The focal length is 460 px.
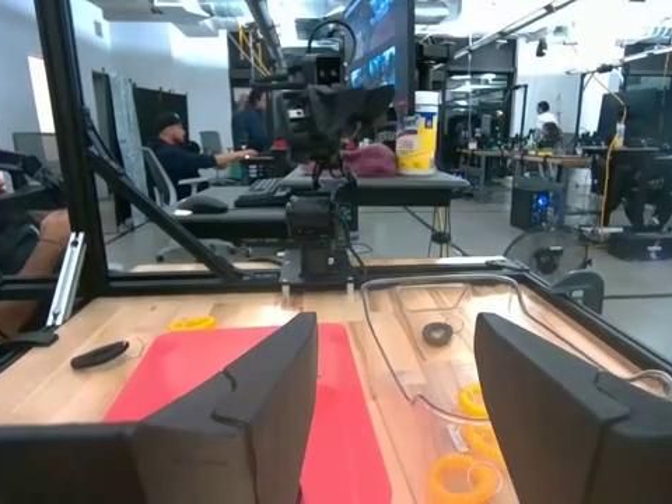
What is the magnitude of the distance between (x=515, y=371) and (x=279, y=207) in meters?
1.099

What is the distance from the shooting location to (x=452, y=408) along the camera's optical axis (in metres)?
0.430

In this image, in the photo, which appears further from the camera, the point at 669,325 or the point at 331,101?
the point at 669,325

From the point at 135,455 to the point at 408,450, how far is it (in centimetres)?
38.1

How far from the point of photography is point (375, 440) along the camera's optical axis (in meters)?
0.387

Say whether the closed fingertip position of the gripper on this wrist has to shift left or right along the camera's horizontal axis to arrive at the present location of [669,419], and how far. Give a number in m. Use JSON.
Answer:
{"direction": "right", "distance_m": 0.028}

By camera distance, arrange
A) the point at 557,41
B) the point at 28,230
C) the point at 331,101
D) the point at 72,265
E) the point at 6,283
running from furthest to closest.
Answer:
the point at 557,41
the point at 28,230
the point at 6,283
the point at 72,265
the point at 331,101

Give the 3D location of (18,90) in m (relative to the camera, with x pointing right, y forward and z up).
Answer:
(-2.860, 4.205, 1.462)

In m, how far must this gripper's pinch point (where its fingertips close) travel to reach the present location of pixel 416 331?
0.506

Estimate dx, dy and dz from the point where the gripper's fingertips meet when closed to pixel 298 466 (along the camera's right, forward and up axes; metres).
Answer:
(-0.023, -0.023, -0.021)

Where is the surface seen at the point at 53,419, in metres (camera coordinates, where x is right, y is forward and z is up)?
(-0.261, 0.428, -0.155)

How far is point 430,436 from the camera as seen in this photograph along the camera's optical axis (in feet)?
1.290

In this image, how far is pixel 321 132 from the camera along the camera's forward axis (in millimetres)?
585

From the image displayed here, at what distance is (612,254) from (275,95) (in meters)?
4.122

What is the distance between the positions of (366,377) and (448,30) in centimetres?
523.2

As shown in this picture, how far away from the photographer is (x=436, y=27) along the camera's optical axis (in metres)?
4.896

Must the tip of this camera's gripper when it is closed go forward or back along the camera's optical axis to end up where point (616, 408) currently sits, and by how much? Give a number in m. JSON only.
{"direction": "back", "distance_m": 0.048}

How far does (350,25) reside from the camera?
4.331ft

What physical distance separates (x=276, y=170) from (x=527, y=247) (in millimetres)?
1872

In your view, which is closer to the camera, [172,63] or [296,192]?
[296,192]

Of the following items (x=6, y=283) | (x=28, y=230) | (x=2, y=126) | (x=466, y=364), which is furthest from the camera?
(x=2, y=126)

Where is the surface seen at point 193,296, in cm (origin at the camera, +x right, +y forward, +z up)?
(-22.7, 73.8, -7.1)

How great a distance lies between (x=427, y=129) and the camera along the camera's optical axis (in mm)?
1146

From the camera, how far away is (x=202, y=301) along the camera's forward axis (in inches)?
28.27

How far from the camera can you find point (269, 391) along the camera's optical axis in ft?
0.220

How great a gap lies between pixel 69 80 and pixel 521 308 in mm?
732

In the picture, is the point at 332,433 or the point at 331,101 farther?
the point at 331,101
